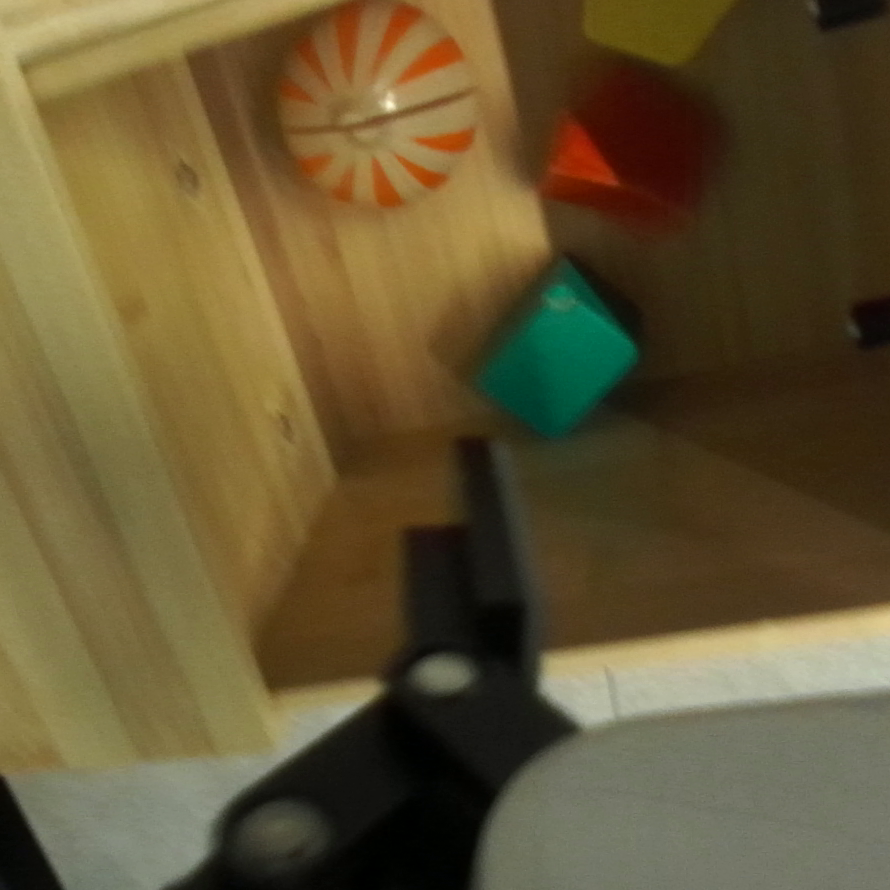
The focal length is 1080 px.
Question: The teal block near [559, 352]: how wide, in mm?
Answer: 45 millimeters

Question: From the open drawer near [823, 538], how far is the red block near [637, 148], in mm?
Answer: 124 millimeters

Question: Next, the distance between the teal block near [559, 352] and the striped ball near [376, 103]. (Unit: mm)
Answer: 89 millimeters

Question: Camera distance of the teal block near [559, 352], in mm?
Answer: 319 millimeters

